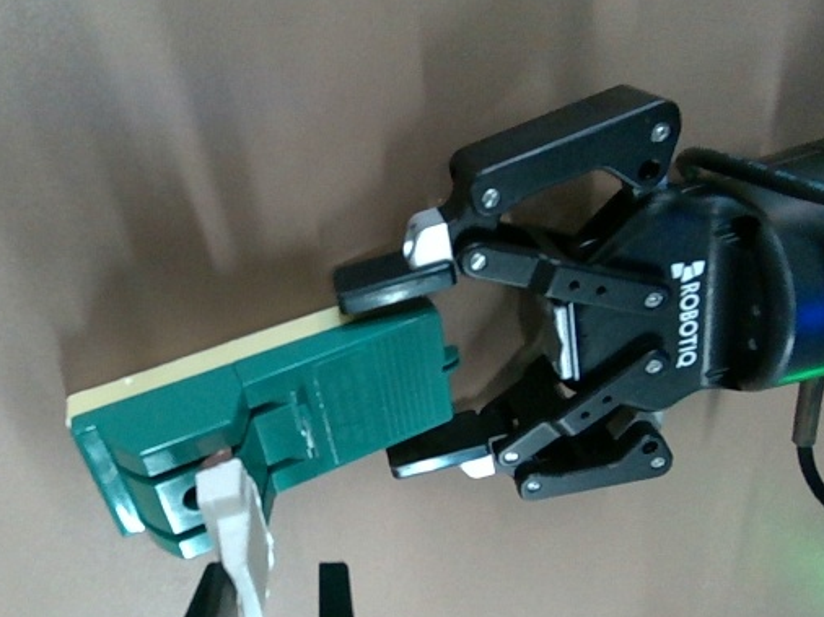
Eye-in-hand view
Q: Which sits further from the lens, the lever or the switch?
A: switch
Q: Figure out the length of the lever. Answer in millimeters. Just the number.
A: 36
